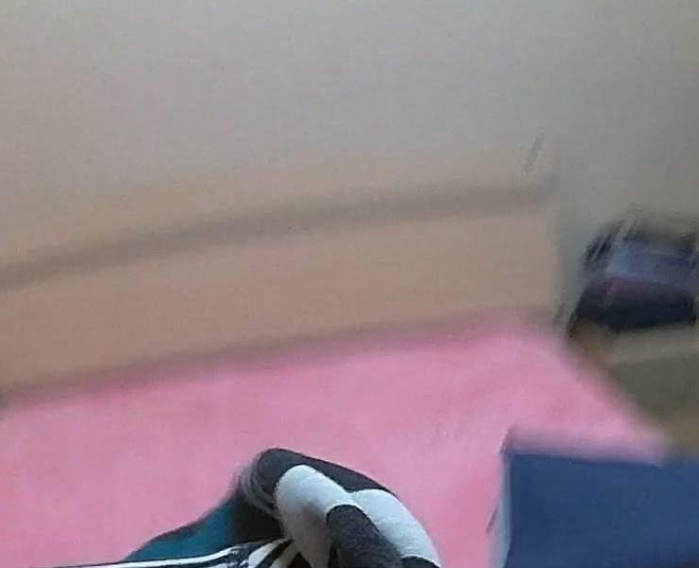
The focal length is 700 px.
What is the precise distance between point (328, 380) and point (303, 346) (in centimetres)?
26.4

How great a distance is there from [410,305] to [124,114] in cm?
87.1

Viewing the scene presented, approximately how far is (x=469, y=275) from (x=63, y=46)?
46.95 inches

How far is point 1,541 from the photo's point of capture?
1031mm

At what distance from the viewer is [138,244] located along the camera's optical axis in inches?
67.51

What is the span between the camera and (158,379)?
5.586 ft

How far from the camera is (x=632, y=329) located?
5.705ft

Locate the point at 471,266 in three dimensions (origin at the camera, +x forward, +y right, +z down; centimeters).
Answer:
(180.8, 30.9, -4.8)

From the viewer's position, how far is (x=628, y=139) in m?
1.820

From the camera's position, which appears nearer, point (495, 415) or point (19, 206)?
point (495, 415)

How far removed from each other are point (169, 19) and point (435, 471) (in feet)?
4.116

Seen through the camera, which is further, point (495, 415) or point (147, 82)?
point (147, 82)

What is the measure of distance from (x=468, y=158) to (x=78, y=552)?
1.297 meters

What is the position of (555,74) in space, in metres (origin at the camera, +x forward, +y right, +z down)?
(1.769, 0.524, -0.569)

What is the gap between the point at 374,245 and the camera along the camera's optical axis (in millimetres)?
1777

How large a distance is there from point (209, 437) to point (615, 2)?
1.509m

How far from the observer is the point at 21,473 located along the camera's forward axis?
50.11 inches

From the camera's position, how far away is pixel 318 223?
175.4 cm

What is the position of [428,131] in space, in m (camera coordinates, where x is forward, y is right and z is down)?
(1.767, 0.193, -0.390)

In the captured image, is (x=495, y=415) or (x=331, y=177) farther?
(x=331, y=177)

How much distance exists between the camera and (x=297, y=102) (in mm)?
1719
